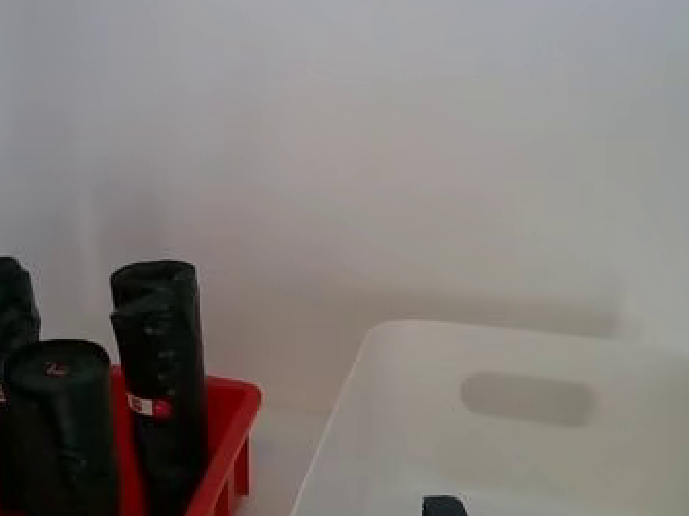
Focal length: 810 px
* **estimated 3D distance, point (673, 161) to point (634, 142):** 2.5cm
* **viewer distance to point (260, 272):** 58.6cm
* **camera range to point (188, 42):** 53.7cm
* **camera-to-point (9, 391) distance:** 32.1cm
* **point (97, 451) observed depth:** 33.0cm
* **point (673, 161) depth estimate:** 51.5cm
